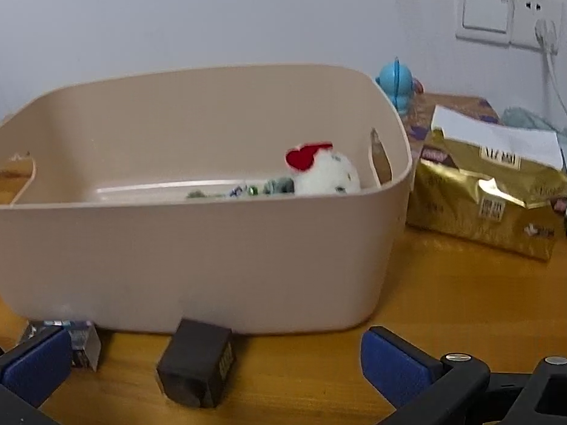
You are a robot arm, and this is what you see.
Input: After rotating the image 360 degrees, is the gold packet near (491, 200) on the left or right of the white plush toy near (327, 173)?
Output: right
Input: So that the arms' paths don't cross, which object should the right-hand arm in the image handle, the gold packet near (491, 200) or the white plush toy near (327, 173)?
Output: the gold packet
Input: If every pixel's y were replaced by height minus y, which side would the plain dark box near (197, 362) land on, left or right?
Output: left
